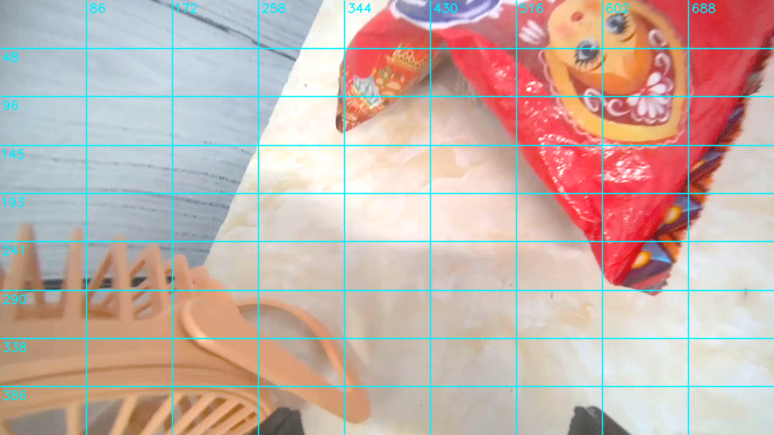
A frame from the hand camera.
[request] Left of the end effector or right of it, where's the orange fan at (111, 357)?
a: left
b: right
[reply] a: left
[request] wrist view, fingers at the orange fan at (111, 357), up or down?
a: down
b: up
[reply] b: up
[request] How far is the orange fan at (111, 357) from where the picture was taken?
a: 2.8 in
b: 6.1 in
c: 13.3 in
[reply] a: 2.8 in
